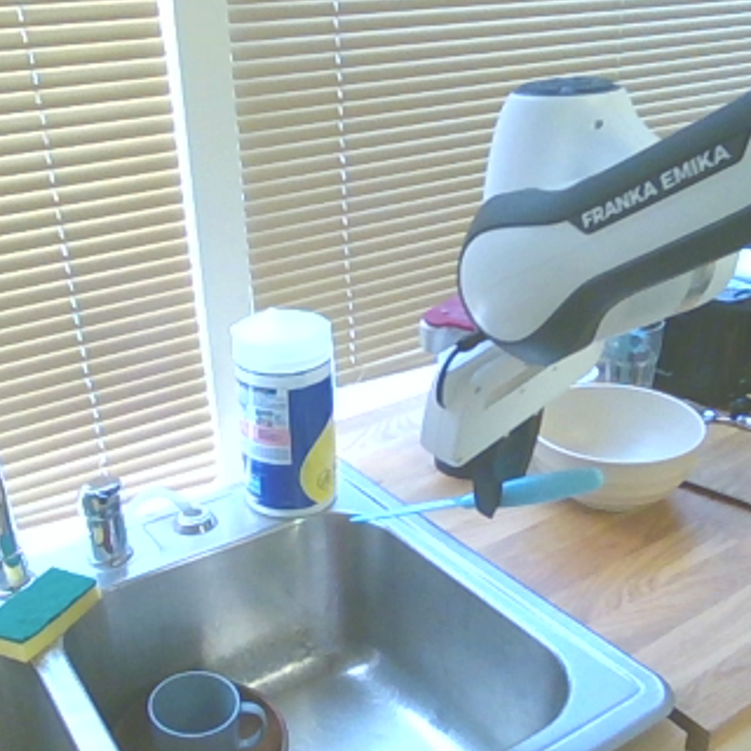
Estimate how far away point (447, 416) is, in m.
0.65
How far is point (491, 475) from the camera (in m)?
0.75
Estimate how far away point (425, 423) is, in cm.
66.8
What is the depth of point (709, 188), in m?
0.42
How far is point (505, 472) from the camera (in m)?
0.75
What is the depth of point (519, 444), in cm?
75.7
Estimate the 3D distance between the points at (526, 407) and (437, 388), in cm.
10.7
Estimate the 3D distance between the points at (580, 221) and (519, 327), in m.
0.07
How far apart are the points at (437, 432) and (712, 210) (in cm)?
28.1
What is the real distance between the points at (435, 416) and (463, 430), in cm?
2.2
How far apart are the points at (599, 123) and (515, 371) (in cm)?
19.0
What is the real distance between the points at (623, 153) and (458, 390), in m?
0.19
